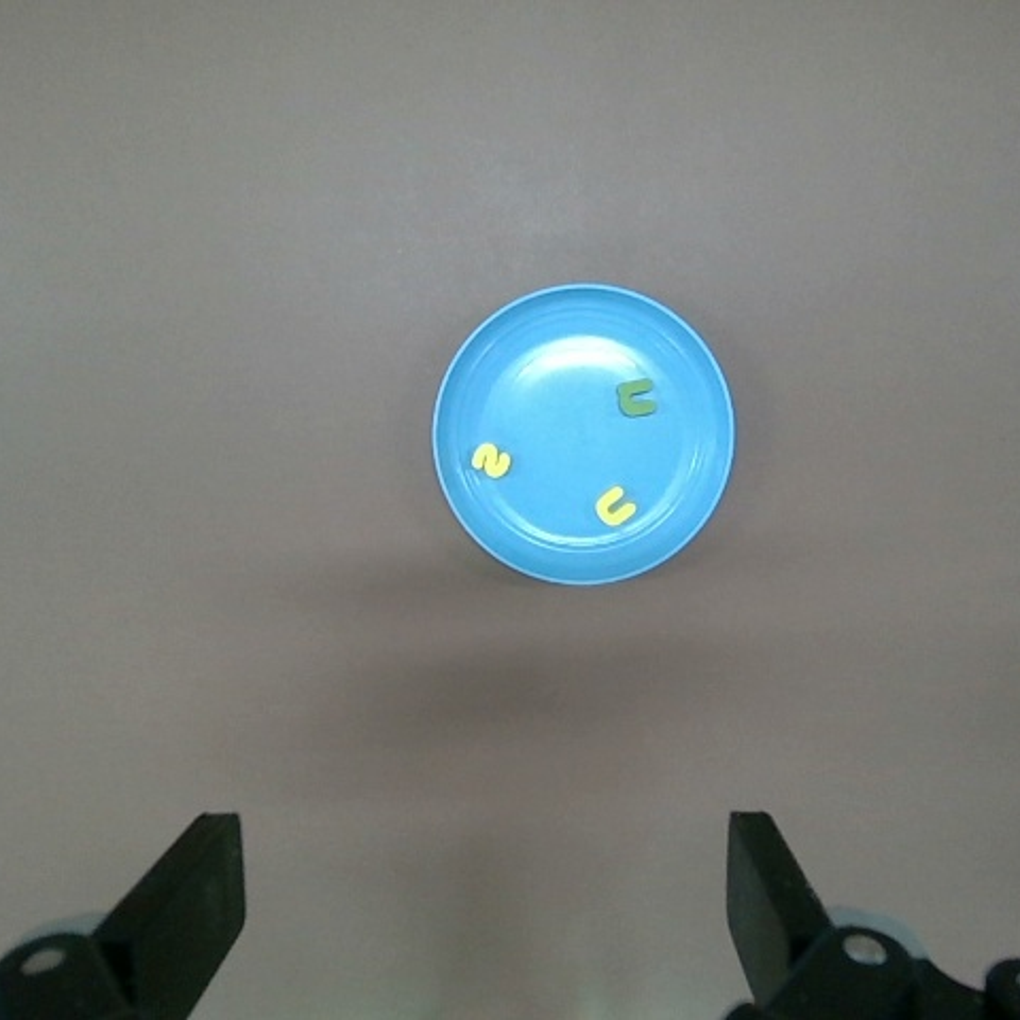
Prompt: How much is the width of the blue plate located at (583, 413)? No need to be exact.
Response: 20 centimetres.

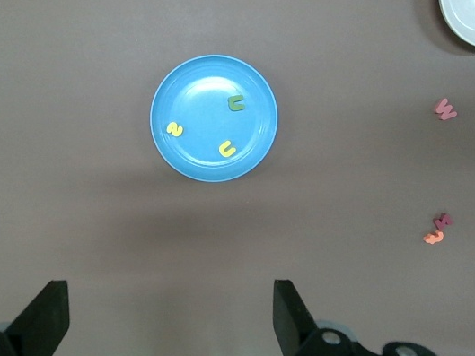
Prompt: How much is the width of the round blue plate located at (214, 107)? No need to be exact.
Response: 20 centimetres.

